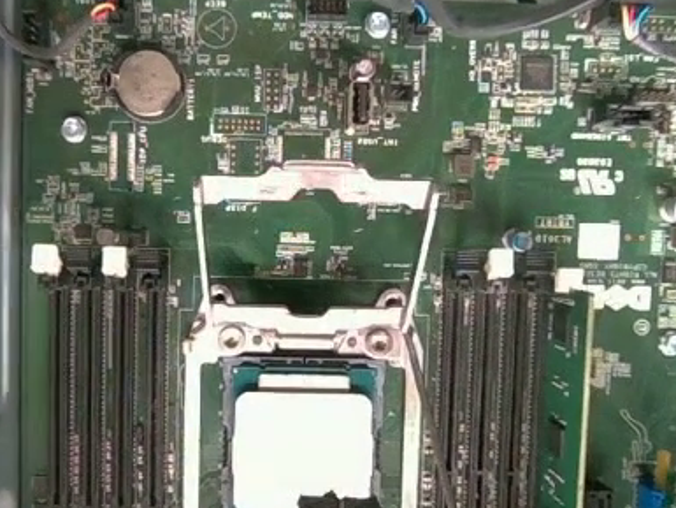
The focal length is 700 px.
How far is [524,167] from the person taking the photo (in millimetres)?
231

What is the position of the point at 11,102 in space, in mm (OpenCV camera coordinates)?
(-103, -48, 213)

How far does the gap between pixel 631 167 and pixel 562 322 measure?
0.059 metres

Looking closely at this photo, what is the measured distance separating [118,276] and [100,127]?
4.9 centimetres

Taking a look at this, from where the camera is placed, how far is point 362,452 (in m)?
0.222

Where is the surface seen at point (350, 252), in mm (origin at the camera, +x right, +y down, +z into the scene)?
(4, -1, 228)

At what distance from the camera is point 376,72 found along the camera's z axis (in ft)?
0.709

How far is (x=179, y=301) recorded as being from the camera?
0.224m

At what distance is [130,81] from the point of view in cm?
21.4

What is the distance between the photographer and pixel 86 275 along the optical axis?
20.9 cm

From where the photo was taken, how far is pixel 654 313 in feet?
0.777

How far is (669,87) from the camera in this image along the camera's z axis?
23.4cm

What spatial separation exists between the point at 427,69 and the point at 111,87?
10.1 centimetres

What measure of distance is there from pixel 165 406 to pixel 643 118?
17.9cm

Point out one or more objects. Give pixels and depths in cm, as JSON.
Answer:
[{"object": "load plate", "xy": [311, 190], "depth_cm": 22.6}, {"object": "board", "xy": [269, 94], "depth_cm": 22.4}, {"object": "socket", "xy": [211, 445], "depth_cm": 22.5}, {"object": "green stick", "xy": [566, 429], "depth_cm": 21.1}, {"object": "cpu", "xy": [302, 452], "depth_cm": 22.0}]
